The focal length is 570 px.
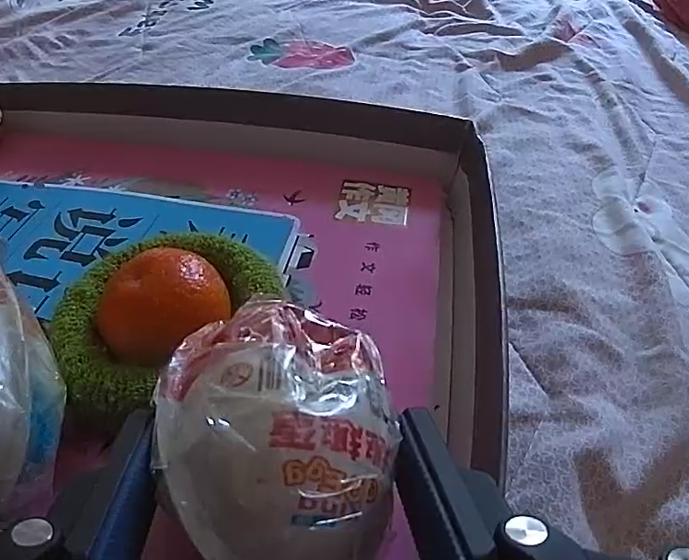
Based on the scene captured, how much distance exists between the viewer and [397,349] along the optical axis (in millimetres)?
179

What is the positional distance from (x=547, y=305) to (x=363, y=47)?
277 millimetres

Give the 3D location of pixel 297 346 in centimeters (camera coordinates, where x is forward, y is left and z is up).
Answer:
(10.5, 0.9, -1.2)

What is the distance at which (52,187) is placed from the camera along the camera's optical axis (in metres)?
0.241

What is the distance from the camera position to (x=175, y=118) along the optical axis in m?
0.270

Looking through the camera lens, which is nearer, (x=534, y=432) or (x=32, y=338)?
(x=32, y=338)

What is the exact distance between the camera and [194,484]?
9.0 cm

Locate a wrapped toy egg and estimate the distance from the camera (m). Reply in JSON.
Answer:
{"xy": [281, 476], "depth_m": 0.087}

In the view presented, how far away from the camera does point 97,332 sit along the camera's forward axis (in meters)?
0.150

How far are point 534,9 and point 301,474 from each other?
586 millimetres

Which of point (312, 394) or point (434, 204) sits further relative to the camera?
point (434, 204)

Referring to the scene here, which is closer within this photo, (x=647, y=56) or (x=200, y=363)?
(x=200, y=363)

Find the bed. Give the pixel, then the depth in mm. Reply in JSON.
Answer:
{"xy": [612, 113], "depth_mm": 358}

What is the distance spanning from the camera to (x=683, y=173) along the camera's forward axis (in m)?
0.311

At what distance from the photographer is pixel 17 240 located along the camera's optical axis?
0.207m

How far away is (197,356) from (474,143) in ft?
0.575

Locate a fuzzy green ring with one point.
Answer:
(97,348)

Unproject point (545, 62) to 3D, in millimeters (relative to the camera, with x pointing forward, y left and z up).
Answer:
(419, -168, 176)

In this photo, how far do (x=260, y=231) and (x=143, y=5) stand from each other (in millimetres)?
347

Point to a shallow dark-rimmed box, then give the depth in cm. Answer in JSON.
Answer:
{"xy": [488, 279], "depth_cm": 17.6}

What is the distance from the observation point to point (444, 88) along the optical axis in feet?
1.195
